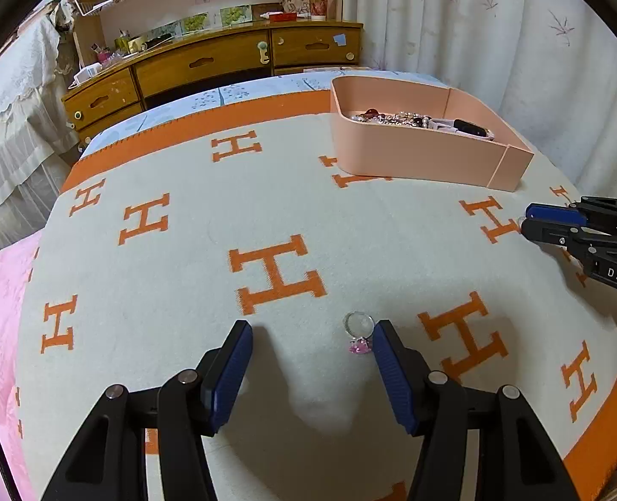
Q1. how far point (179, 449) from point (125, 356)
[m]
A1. about 0.101 m

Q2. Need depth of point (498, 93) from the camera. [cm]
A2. about 37.2 cm

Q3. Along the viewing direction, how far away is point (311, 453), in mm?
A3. about 90 mm

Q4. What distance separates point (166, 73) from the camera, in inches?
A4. about 26.2 in

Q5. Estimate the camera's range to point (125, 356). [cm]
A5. about 11.4 cm

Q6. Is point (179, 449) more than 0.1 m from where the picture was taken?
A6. no

